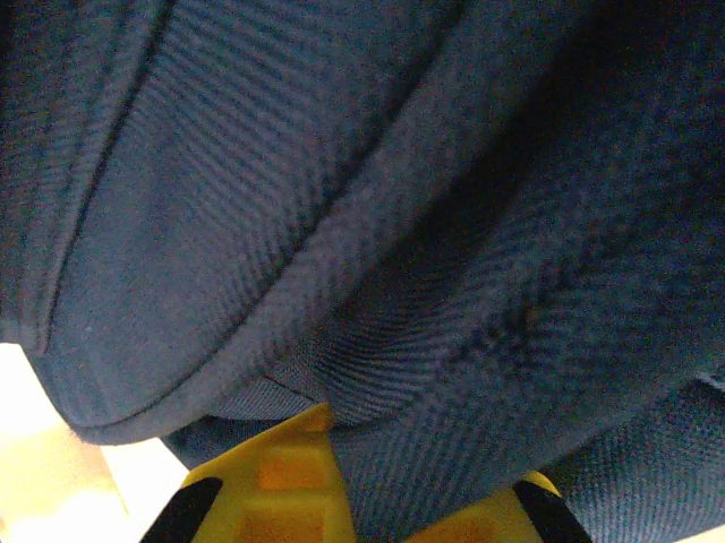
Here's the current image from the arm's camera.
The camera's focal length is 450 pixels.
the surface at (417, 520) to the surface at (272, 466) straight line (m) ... 0.025
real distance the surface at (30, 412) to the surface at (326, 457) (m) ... 0.735
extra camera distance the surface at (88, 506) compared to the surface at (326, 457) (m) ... 0.558
